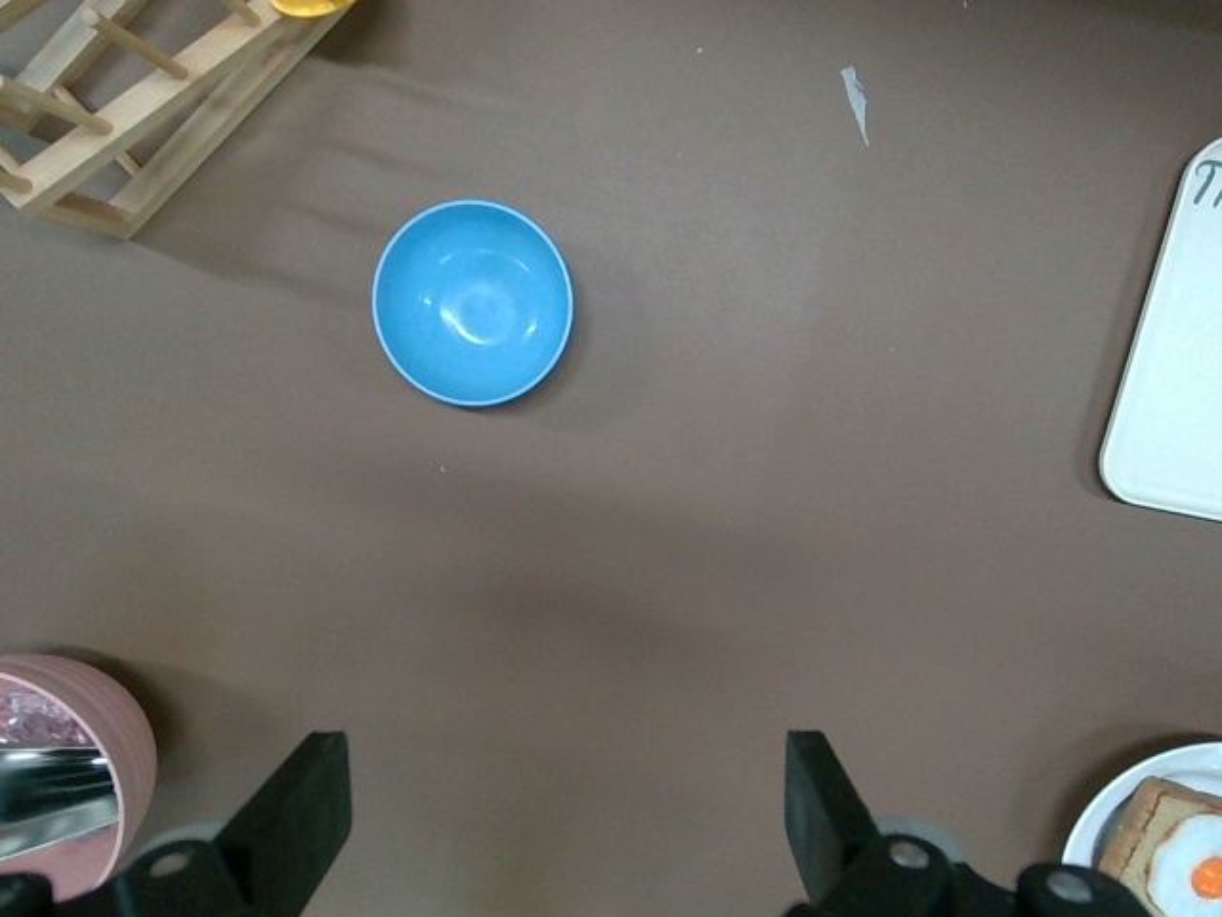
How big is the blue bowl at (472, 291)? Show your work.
Actual size ≈ 13.6 cm
Edges: (472, 201), (472, 405)
Size in pixels = 405 − 201 = 204 px
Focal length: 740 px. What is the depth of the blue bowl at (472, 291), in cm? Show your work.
Depth = focal length × actual size / size in pixels = 740 × 13.6 / 204 = 49.3 cm
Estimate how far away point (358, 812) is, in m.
0.601
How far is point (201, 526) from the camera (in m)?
0.570
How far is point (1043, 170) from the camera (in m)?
0.519
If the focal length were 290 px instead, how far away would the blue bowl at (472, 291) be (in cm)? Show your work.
Depth = focal length × actual size / size in pixels = 290 × 13.6 / 204 = 19.3 cm
